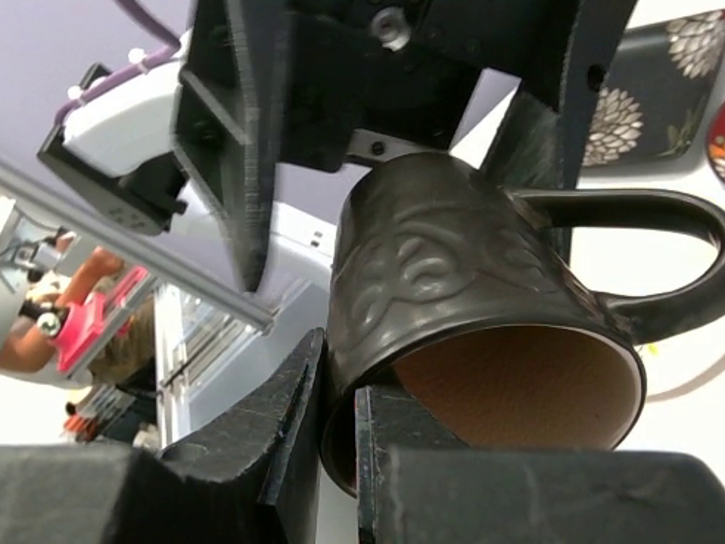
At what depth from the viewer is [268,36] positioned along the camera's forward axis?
0.475ft

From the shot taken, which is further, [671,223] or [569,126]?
[569,126]

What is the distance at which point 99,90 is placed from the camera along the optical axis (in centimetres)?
42.4

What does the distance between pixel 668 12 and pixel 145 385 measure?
1657 millimetres

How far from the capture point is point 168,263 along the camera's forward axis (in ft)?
2.727

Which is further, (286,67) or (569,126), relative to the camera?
(569,126)

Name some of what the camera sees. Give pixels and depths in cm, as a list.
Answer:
- mug (470,292): 10.6 cm

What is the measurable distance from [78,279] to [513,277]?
4.930 ft

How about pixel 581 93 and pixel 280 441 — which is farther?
pixel 581 93

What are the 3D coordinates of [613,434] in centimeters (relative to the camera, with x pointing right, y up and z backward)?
(5.7, -3.6, -12.9)

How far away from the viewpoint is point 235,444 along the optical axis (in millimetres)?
77

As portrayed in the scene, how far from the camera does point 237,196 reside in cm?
14.9

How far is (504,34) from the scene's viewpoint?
0.191 metres

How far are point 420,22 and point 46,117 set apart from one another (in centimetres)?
64.7

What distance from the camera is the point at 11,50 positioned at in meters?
0.632

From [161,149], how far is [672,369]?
0.443m

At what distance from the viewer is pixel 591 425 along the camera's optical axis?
0.133 metres

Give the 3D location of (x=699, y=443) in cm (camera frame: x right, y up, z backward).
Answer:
(26.2, -13.3, -44.6)
